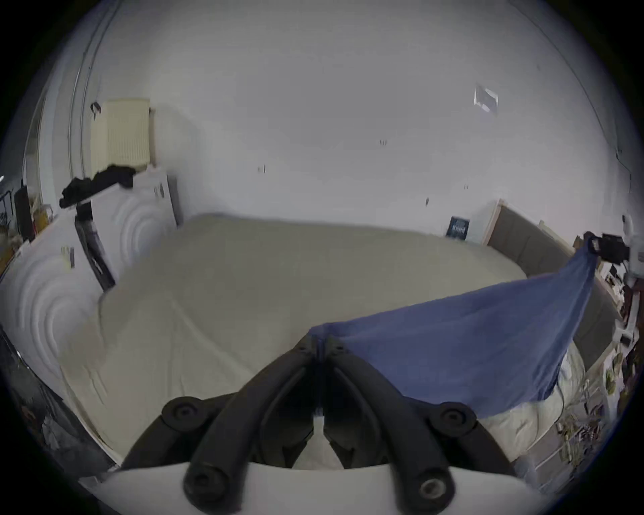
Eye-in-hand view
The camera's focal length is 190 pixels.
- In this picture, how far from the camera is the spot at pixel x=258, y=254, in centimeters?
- Around 70 cm.
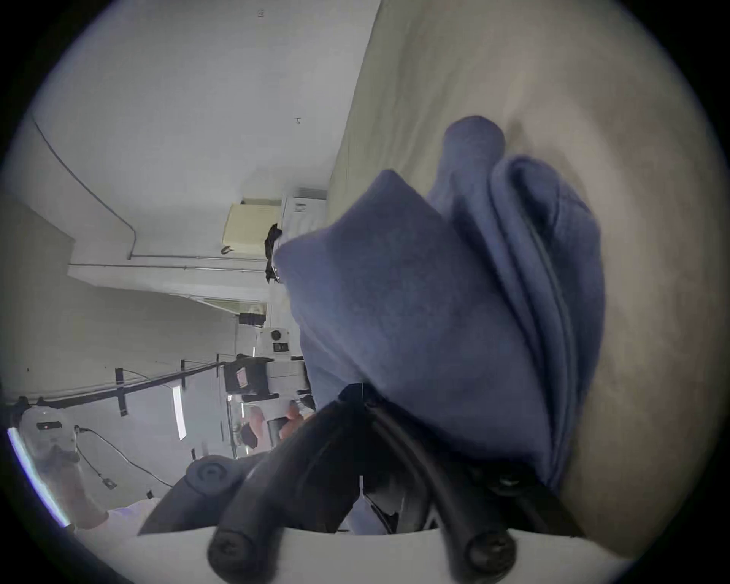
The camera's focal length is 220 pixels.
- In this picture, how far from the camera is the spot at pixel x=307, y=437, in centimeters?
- Around 6 cm.
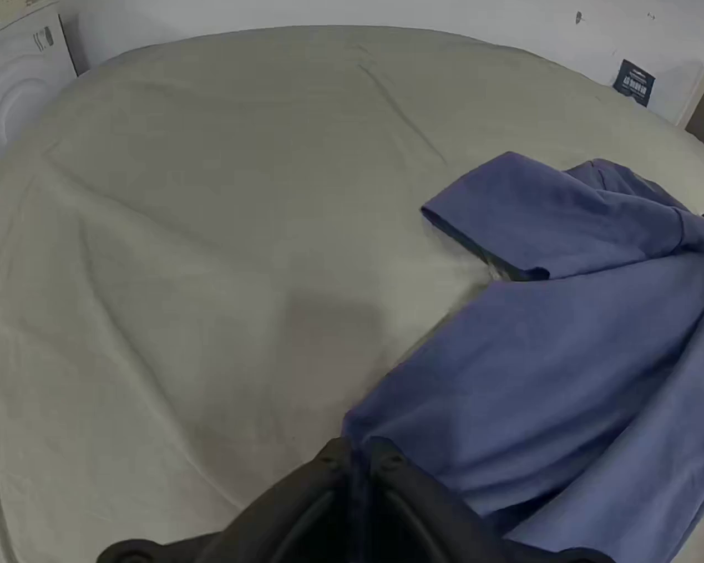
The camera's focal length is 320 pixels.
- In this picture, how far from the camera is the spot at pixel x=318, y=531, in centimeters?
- Around 6 cm.
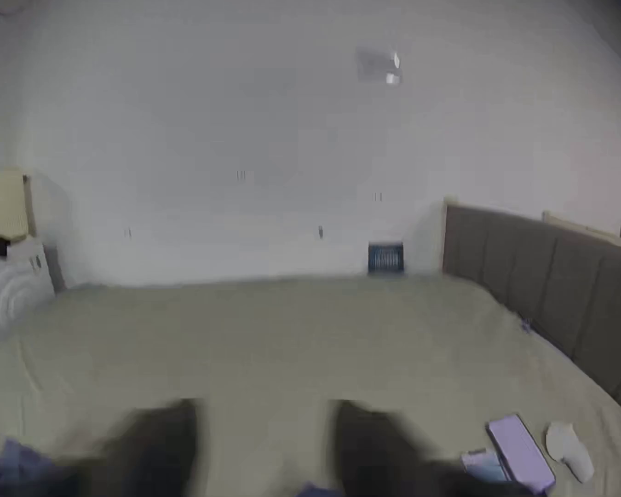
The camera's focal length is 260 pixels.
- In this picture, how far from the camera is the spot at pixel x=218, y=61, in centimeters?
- Around 101 cm.
